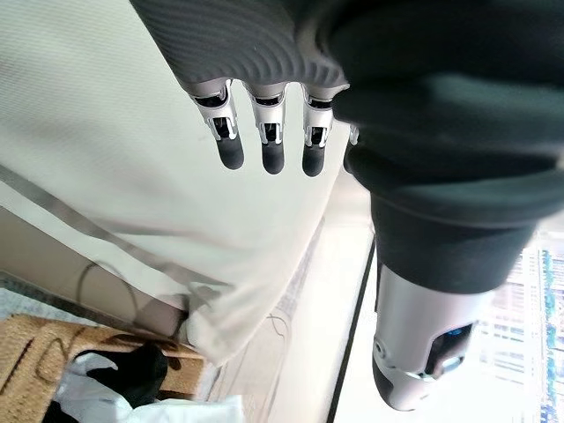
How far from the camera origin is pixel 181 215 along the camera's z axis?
0.330 m

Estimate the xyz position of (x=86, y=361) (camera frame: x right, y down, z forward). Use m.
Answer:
(-0.308, 0.197, 0.413)

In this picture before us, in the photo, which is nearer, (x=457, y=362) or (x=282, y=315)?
(x=457, y=362)

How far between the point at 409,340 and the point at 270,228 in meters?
0.360

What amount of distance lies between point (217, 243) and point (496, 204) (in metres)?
0.361

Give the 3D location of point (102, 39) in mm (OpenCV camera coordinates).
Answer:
(-147, -149, 210)

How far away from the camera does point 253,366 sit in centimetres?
113.4

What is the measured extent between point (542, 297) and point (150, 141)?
2.227 metres

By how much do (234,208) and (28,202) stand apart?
0.761 ft

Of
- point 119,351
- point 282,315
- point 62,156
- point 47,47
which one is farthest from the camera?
point 282,315

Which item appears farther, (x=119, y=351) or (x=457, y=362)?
(x=119, y=351)

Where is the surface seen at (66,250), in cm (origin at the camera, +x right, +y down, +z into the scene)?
(-29.3, 2.6, 35.7)

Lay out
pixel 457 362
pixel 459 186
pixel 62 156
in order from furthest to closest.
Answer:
pixel 62 156 → pixel 457 362 → pixel 459 186

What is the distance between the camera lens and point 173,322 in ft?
1.722

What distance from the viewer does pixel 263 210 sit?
1.302ft

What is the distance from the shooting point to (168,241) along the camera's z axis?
14.41 inches

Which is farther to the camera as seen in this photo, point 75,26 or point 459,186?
point 75,26

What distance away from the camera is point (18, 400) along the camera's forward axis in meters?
0.367

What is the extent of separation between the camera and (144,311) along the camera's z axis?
47.4 cm

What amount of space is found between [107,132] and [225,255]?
0.212 metres

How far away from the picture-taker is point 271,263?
463 millimetres

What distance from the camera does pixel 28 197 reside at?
307mm
